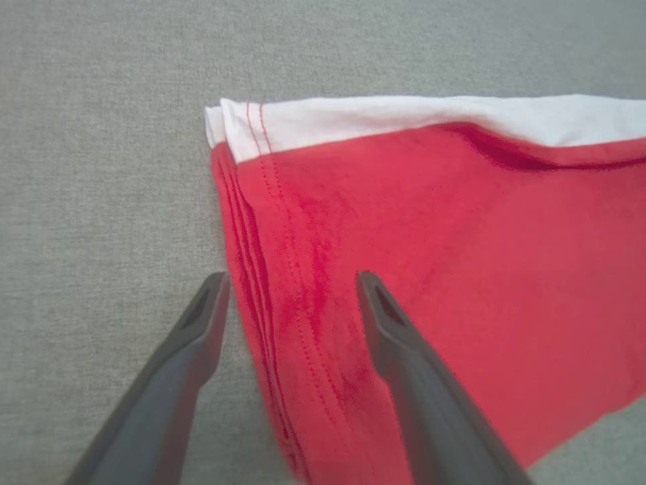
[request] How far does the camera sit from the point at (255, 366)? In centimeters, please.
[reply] About 12.0 cm
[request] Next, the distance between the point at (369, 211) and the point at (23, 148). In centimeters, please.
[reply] About 14.7 cm
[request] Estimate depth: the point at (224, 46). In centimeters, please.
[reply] About 17.1 cm
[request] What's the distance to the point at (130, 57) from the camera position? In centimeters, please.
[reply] About 15.3 cm
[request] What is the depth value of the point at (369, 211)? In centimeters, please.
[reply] About 15.1 cm
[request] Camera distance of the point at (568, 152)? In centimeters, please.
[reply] About 17.4 cm
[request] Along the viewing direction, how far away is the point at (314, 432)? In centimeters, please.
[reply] About 11.7 cm
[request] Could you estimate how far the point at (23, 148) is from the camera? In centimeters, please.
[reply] About 12.3 cm
